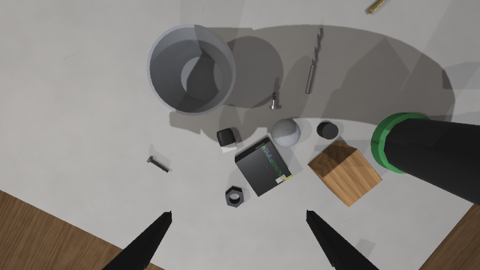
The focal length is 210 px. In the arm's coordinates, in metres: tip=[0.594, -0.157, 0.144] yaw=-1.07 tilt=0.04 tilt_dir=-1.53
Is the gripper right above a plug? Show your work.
Plug: at (226, 139)
Spot straight below the gripper: (234, 147)
Gap right in the picture ≈ -0.011 m
Gap up in the picture ≈ 0.015 m
Picture right, in the arm's axes = (cos(yaw), sin(yaw)) = (cos(-1.07), sin(-1.07)) = (0.480, -0.877)
Picture up, in the arm's axes = (-sin(yaw), cos(yaw)) = (0.877, 0.480)
Move = gap right × picture right + gap up × picture up = -0.011 × (0.480, -0.877) + 0.015 × (0.877, 0.480) = (0.008, 0.017) m
New position = tip + move = (0.594, -0.157) + (0.008, 0.017) = (0.602, -0.140) m
Distance to move = √(0.008² + 0.017²) = 0.019 m
Lined up (within 0.02 m)? 0.019 < 0.02, so yes
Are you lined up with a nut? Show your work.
Nut: at (232, 201)
Spot straight below the gripper: (234, 147)
Gap right in the picture ≈ -0.005 m
Gap up in the picture ≈ -0.082 m
Picture right, in the arm's axes = (cos(yaw), sin(yaw)) = (cos(-1.07), sin(-1.07)) = (0.480, -0.877)
Picture up, in the arm's axes = (-sin(yaw), cos(yaw)) = (0.877, 0.480)
Move = gap right × picture right + gap up × picture up = -0.005 × (0.480, -0.877) + (-0.082) × (0.877, 0.480) = (-0.074, -0.035) m
New position = tip + move = (0.594, -0.157) + (-0.074, -0.035) = (0.520, -0.192) m
Distance to move = √((-0.074)² + (-0.035)²) = 0.082 m
Lined up (within 0.02 m)? 0.082 ≥ 0.02, so no
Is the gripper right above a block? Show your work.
Block: at (345, 172)
Spot straight below the gripper: (234, 147)
Gap right in the picture ≈ 0.139 m
Gap up in the picture ≈ -0.020 m
Picture right, in the arm's axes = (cos(yaw), sin(yaw)) = (cos(-1.07), sin(-1.07)) = (0.480, -0.877)
Picture up, in the arm's axes = (-sin(yaw), cos(yaw)) = (0.877, 0.480)
Move = gap right × picture right + gap up × picture up = 0.139 × (0.480, -0.877) + (-0.020) × (0.877, 0.480) = (0.049, -0.132) m
New position = tip + move = (0.594, -0.157) + (0.049, -0.132) = (0.643, -0.289) m
Distance to move = √(0.049² + (-0.132)²) = 0.141 m
Lined up (within 0.02 m)? 0.141 ≥ 0.02, so no
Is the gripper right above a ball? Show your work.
Ball: at (286, 133)
Spot straight below the gripper: (234, 147)
Gap right in the picture ≈ 0.066 m
Gap up in the picture ≈ 0.028 m
Picture right, in the arm's axes = (cos(yaw), sin(yaw)) = (cos(-1.07), sin(-1.07)) = (0.480, -0.877)
Picture up, in the arm's axes = (-sin(yaw), cos(yaw)) = (0.877, 0.480)
Move = gap right × picture right + gap up × picture up = 0.066 × (0.480, -0.877) + 0.028 × (0.877, 0.480) = (0.056, -0.044) m
New position = tip + move = (0.594, -0.157) + (0.056, -0.044) = (0.650, -0.201) m
Distance to move = √(0.056² + (-0.044)²) = 0.071 m
Lined up (within 0.02 m)? 0.071 ≥ 0.02, so no
